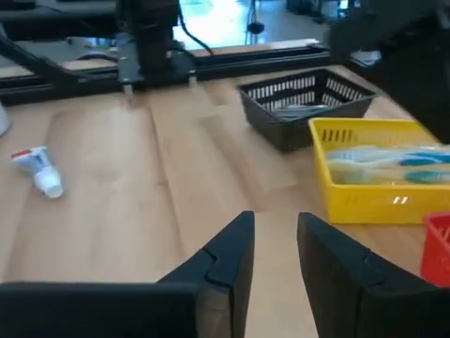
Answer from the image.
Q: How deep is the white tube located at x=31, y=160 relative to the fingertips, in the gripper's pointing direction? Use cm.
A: 21.3cm
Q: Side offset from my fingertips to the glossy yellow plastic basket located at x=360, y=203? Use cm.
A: 8.3cm right
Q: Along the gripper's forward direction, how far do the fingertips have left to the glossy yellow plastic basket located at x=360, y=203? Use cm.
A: 14.2cm
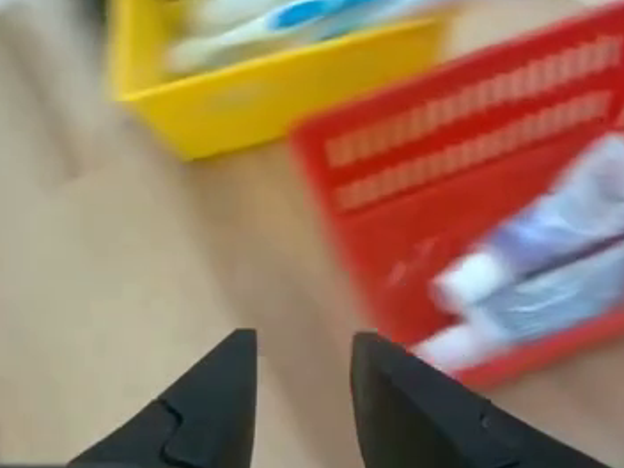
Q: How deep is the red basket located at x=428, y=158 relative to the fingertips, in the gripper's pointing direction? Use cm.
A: 14.4cm
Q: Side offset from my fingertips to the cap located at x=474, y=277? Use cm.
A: 6.6cm right
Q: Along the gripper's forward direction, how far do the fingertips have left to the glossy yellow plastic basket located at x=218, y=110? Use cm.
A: 16.9cm
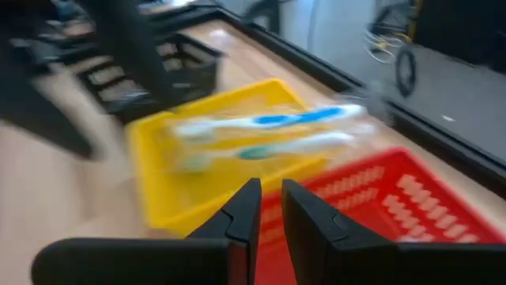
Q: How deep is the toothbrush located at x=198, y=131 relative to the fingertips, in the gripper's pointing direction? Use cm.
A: 12.2cm
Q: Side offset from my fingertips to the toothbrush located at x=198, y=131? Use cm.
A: 5.8cm left
